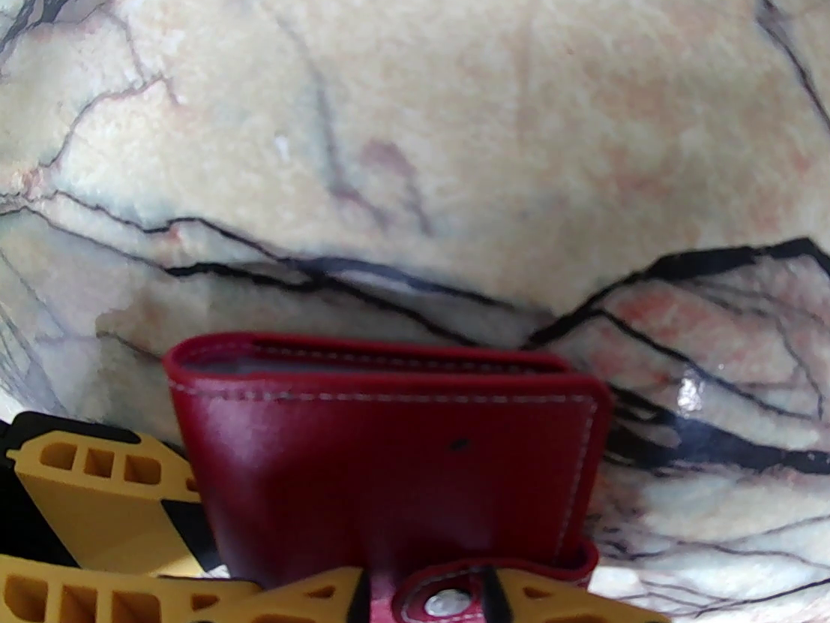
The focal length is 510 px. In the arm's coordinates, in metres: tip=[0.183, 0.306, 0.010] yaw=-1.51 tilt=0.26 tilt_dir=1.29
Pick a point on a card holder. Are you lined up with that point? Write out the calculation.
Card holder: pixel (391, 458)
Going straight down, the gripper lands at: (444, 548)
Offset right in the image ~ -0.008 m
Offset up in the image ~ 0.027 m
Image right, in the arm's axes = (cos(yaw), sin(yaw)) = (cos(-1.51), sin(-1.51)) = (0.061, -0.998)
Image up, in the arm's axes = (-sin(yaw), cos(yaw)) = (0.998, 0.061)
Move = offset right * image right + offset up * image up = -0.008 * (0.061, -0.998) + 0.027 * (0.998, 0.061) = (0.026, 0.010) m
New position = tip + move = (0.183, 0.306) + (0.026, 0.010) = (0.209, 0.316) m
Length of the move = sqrt(0.026**2 + 0.010**2) = 0.028 m
Lined up (within 0.02 m)? 0.028 >= 0.02, so no
